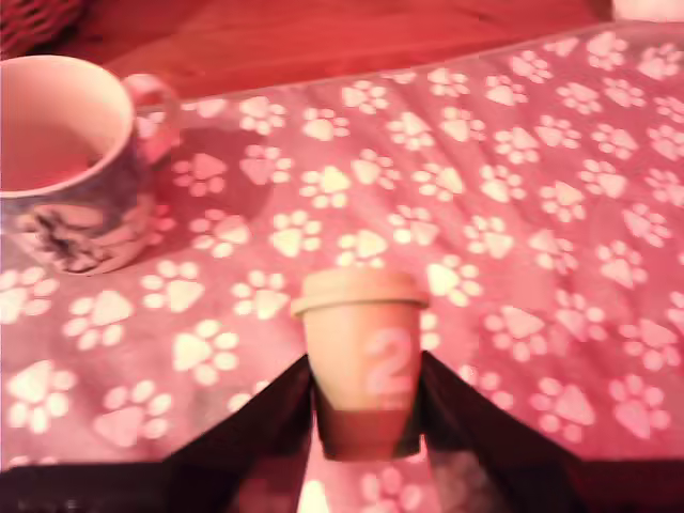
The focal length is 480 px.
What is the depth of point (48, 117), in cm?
24.9
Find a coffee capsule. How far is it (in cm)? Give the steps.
Location: (360, 358)
Opposite edges: (359, 267), (359, 461)
Span in the image = 461 - 267 = 194 px
Physical span ≈ 4.2 cm
Depth = focal length × physical span / span in the image = 480 × 4.2 / 194 = 10.4 cm
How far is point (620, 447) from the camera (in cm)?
24.8
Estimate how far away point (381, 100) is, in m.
0.350
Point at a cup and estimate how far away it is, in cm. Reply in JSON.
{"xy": [67, 161], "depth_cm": 27.4}
